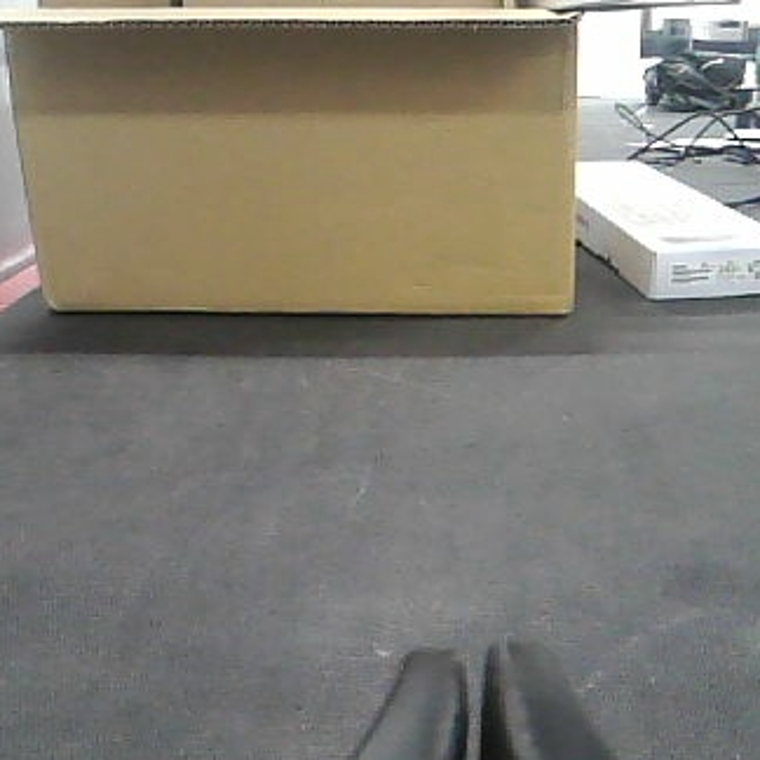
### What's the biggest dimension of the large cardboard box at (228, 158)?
44.0 cm

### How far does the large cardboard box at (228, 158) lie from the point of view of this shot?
92.6 cm

